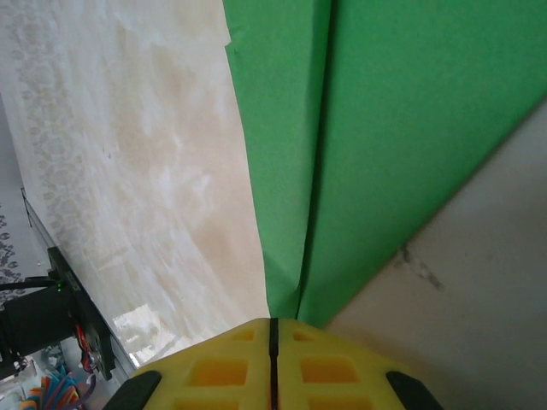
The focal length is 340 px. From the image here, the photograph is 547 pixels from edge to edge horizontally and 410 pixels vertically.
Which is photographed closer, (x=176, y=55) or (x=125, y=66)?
(x=176, y=55)

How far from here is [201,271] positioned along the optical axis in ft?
0.466

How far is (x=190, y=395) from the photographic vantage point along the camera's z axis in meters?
0.057

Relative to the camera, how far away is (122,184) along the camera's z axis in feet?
0.619

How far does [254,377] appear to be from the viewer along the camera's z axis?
62 millimetres

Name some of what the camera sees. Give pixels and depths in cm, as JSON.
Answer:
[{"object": "paper", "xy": [402, 128], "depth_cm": 6.1}]

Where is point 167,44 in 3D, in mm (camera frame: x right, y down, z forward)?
(-38, -58, 118)

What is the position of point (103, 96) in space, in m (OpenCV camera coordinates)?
(-0.090, -0.060, 0.178)

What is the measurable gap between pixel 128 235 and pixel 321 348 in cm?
16.4

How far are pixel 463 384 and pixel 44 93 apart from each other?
13.36 inches

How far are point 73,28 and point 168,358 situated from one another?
20.1 cm

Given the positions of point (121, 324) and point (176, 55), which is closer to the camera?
point (176, 55)

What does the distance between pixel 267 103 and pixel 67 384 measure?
829mm

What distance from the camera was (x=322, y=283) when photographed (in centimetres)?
8.5

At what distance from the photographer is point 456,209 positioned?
60mm

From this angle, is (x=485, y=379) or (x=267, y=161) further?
(x=267, y=161)

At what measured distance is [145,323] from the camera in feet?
0.725

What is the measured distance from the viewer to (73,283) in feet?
1.238
